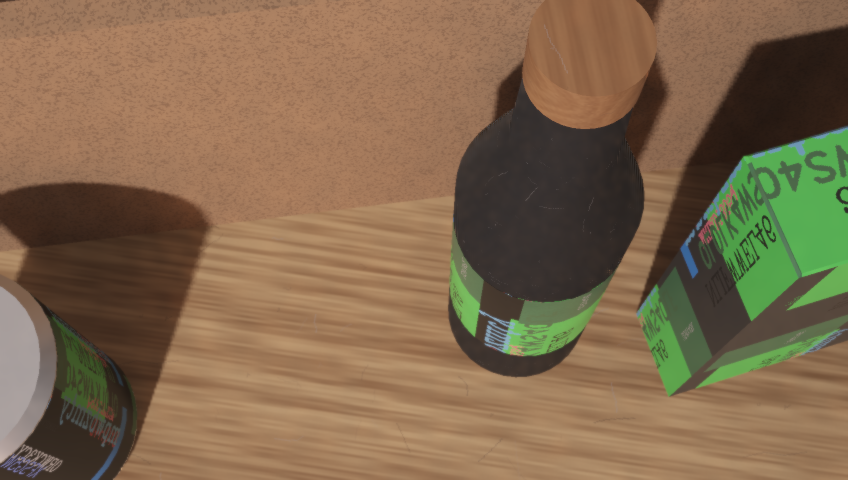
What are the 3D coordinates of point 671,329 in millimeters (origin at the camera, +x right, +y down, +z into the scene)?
(98, 36, 417)

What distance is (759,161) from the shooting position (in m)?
0.301

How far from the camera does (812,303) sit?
1.105 ft

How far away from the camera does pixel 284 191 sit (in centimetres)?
45.1

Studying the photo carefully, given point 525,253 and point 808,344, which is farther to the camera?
point 808,344

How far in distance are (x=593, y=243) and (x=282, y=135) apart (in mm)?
143

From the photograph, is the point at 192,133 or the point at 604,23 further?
the point at 192,133

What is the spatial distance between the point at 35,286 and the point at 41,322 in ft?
0.414

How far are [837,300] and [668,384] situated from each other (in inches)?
4.33

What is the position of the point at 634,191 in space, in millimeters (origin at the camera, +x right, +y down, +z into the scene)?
(63, -15, 316)

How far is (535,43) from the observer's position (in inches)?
9.62

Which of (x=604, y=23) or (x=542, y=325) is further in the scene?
(x=542, y=325)

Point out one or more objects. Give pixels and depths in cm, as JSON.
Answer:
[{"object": "bottle", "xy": [551, 189], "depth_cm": 29.1}]

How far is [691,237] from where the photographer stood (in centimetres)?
36.4

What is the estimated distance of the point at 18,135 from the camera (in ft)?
1.223

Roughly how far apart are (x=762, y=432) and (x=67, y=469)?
280 mm

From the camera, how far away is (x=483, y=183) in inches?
12.27

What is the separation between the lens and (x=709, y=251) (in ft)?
1.152
